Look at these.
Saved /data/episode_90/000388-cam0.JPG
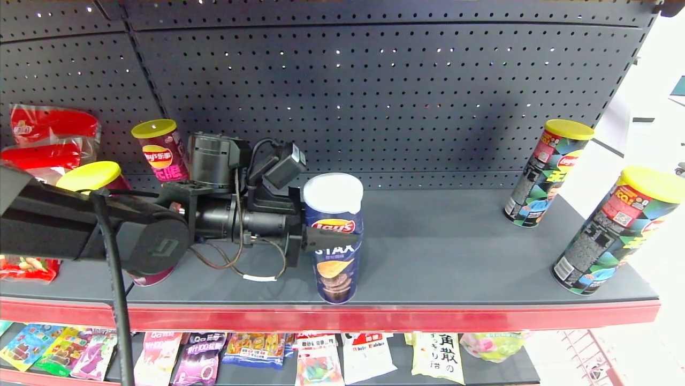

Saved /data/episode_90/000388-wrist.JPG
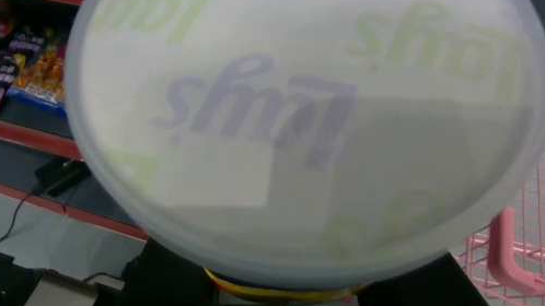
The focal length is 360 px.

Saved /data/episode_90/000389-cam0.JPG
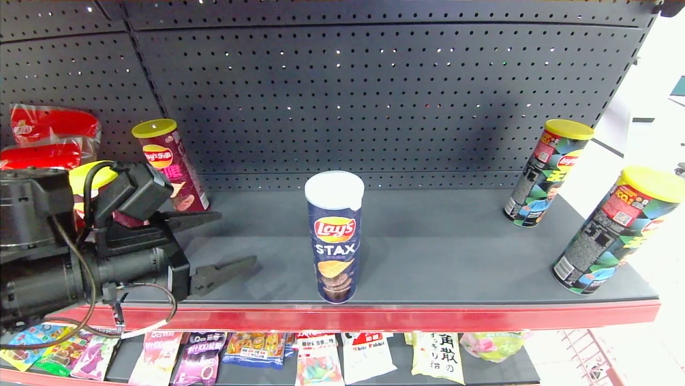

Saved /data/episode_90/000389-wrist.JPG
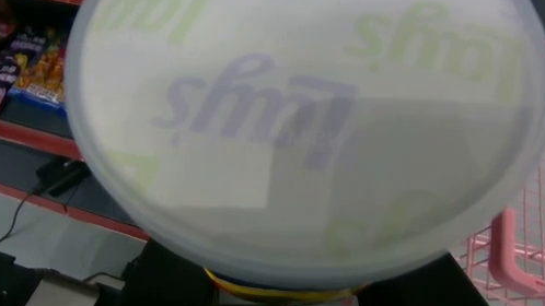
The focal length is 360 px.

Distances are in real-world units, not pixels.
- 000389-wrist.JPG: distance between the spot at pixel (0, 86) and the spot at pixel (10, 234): 61.5 cm
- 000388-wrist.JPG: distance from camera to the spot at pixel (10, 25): 81.7 cm
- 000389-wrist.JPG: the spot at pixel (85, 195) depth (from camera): 107.2 cm
